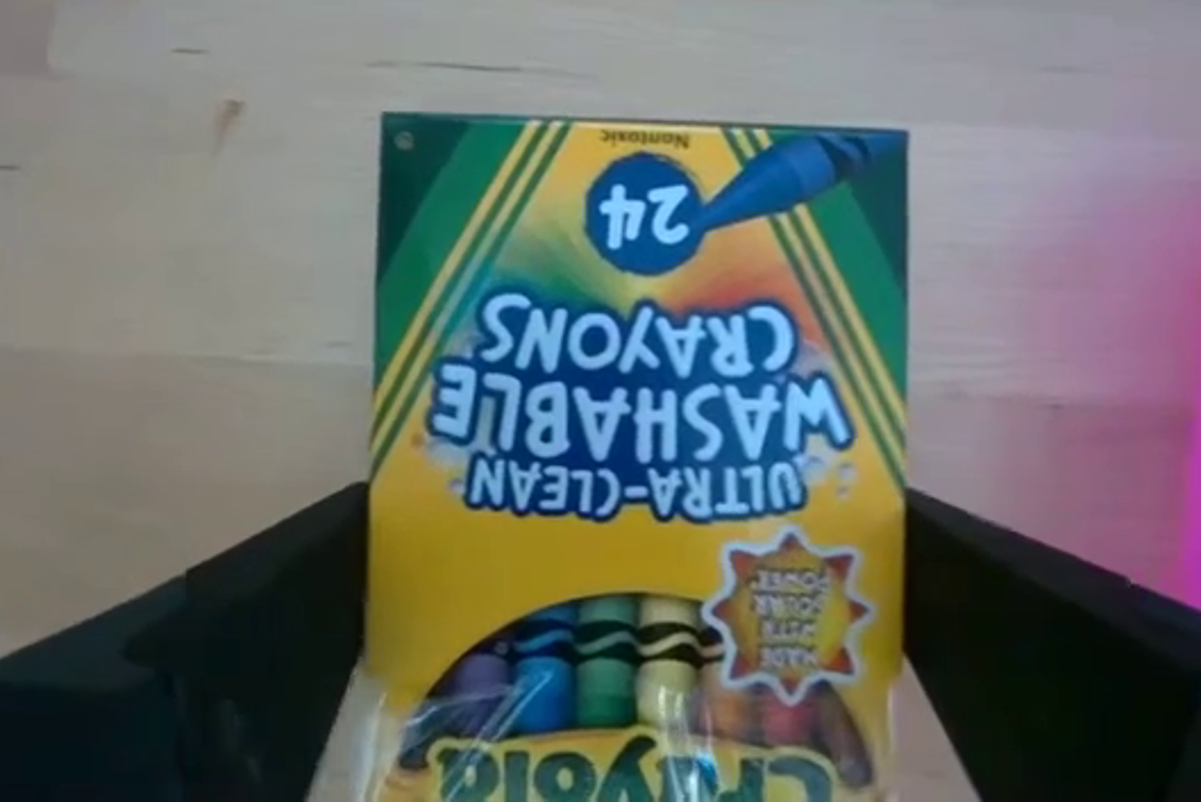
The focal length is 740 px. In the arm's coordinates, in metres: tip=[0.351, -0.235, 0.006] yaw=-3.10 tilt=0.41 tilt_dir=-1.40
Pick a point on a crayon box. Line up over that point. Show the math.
Crayon box: at (634, 439)
Spot straight below the gripper: (632, 519)
Offset right in the picture ≈ -0.001 m
Offset up in the picture ≈ 0.012 m
Picture right, in the arm's axes = (cos(yaw), sin(yaw)) = (cos(-3.10), sin(-3.10)) = (-0.999, -0.042)
Picture up, in the arm's axes = (-sin(yaw), cos(yaw)) = (0.042, -0.999)
Move = offset right × picture right + offset up × picture up = -0.001 × (-0.999, -0.042) + 0.012 × (0.042, -0.999) = (0.002, -0.012) m
Target = tip + move = (0.351, -0.235) + (0.002, -0.012) = (0.353, -0.247) m
Length of the move = √(0.002² + (-0.012)²) = 0.012 m
Lined up already (within 0.02 m)? 0.012 < 0.02, so yes
